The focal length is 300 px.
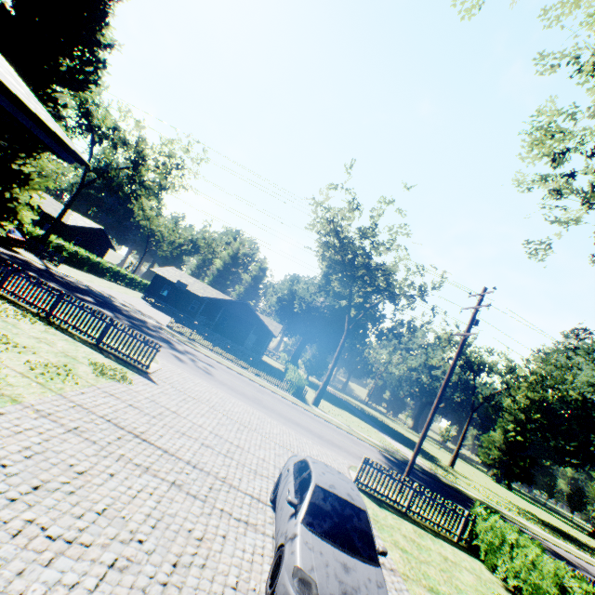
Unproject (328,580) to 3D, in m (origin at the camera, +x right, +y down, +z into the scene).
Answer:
(0.48, 4.37, 4.59)

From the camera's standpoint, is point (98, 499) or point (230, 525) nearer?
point (98, 499)

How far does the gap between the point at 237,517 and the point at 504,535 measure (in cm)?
1123

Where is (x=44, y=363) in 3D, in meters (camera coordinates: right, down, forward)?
(-7.52, 1.94, 8.83)

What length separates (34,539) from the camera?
3.93m

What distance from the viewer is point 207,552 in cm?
521

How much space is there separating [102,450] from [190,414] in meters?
4.63

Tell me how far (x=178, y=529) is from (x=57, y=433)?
3.22 m

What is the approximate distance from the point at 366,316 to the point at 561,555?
2312cm

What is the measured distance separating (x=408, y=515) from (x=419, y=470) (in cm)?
1430

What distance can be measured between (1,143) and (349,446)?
82.3 ft

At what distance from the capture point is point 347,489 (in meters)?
6.73

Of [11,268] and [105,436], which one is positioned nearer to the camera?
[105,436]

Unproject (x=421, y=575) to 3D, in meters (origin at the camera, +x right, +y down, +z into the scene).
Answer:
(3.47, 7.78, 8.31)

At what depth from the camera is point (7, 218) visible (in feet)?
46.3

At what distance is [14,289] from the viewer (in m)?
13.1

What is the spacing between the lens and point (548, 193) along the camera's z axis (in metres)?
13.8

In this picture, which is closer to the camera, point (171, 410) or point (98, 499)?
point (98, 499)

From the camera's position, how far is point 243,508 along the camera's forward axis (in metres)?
7.02

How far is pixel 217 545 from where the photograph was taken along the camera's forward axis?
5.48m

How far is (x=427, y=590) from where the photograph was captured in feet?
25.3

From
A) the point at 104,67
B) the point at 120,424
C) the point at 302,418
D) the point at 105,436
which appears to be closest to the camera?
the point at 105,436

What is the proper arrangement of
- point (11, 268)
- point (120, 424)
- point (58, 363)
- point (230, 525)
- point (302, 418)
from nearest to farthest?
point (230, 525) < point (120, 424) < point (58, 363) < point (11, 268) < point (302, 418)
